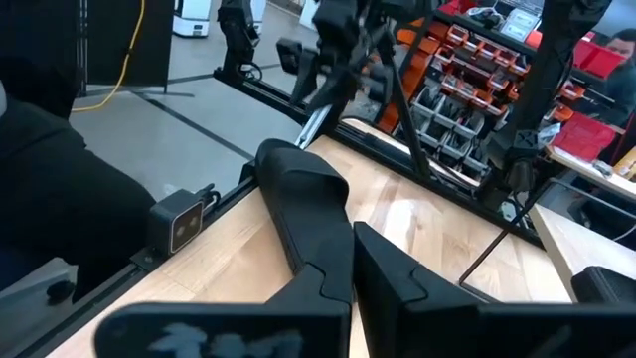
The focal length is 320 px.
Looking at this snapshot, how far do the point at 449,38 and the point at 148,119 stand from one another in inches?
72.63

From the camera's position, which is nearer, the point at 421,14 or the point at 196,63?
the point at 421,14

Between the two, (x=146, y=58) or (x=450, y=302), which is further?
(x=146, y=58)

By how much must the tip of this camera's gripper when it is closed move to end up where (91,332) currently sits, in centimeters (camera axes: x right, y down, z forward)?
(-17.7, 9.4, 12.2)

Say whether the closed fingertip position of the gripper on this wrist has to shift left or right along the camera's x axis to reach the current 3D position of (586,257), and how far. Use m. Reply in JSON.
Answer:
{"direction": "right", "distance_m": 0.230}

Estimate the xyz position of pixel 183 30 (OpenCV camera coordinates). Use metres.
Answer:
(-1.268, -1.382, 2.968)

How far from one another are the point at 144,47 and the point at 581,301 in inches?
87.33

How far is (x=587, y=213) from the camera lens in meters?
2.298

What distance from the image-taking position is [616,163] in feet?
6.444

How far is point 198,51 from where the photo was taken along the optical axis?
3008 millimetres

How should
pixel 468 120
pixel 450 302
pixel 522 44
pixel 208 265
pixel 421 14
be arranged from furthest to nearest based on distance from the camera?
pixel 468 120 > pixel 522 44 > pixel 421 14 > pixel 208 265 > pixel 450 302

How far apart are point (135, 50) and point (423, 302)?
221.6cm

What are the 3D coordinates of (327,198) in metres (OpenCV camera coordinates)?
(0.010, 0.025, 0.409)

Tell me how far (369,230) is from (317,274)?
3.4cm

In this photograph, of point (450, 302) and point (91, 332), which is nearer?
point (450, 302)

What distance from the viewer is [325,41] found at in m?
0.437

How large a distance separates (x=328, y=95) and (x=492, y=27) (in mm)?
1846

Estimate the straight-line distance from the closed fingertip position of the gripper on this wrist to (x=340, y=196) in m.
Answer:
0.309

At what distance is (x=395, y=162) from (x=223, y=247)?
397mm

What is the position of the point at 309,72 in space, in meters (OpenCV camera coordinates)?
(-0.013, -0.146, 0.440)

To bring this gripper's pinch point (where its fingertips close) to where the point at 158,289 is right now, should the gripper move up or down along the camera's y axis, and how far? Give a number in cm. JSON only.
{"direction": "down", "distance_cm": 7.6}

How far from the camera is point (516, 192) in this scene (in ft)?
1.961

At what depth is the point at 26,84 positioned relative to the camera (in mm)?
630

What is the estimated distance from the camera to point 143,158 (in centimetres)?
155.5

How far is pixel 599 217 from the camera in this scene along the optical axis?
2.203m

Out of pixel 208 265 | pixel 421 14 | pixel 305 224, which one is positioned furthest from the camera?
pixel 421 14

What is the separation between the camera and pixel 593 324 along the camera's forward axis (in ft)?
0.112
